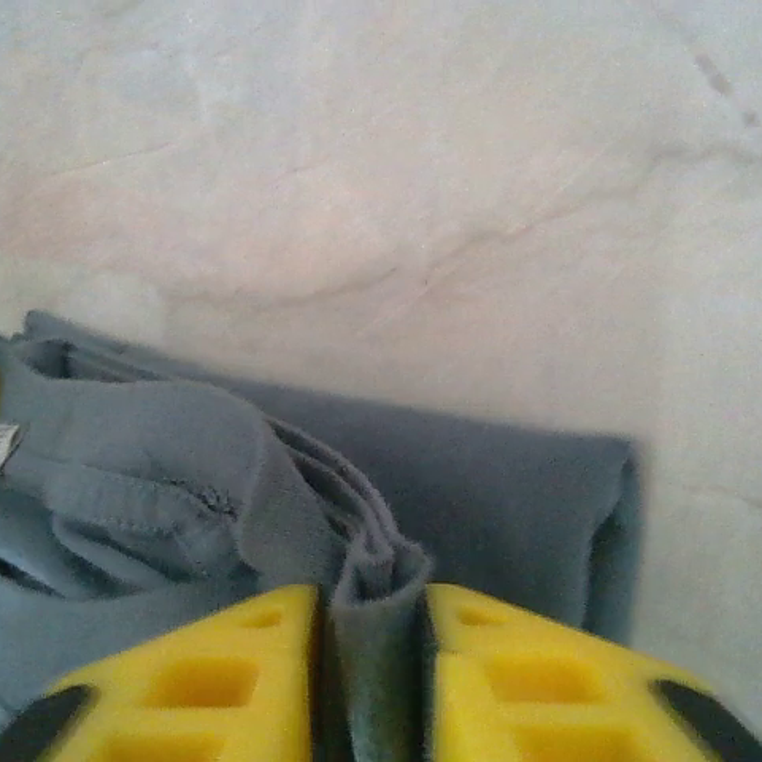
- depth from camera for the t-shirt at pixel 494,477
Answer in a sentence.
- From the lens, the t-shirt at pixel 494,477 is about 5.2 inches away.
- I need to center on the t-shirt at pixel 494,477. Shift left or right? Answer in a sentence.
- To center on the t-shirt at pixel 494,477, the arm must translate right.
